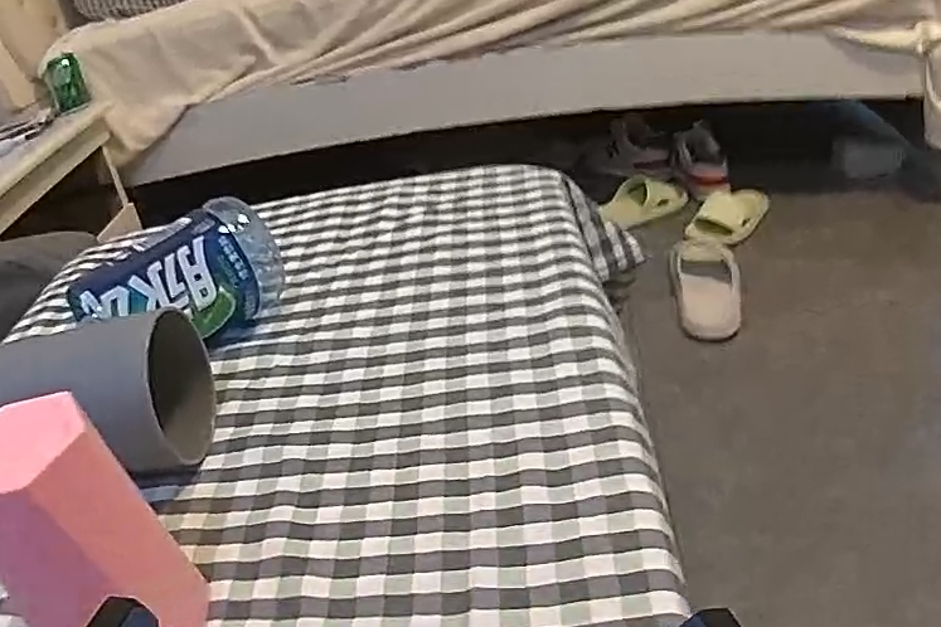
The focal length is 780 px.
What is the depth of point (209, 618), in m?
0.272
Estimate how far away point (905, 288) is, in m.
1.198
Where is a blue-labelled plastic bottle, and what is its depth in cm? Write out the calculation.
Location: (214, 263)
Endpoints: (152, 241), (211, 341)
Size in the image = √((211 - 152)² + (341 - 241)²) = 116 px
Real size ≈ 6.3 cm
Depth = focal length × real size / size in the image = 780 × 6.3 / 116 = 42.4 cm
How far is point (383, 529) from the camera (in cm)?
29.3
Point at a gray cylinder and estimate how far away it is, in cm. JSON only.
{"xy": [137, 378], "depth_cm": 30.3}
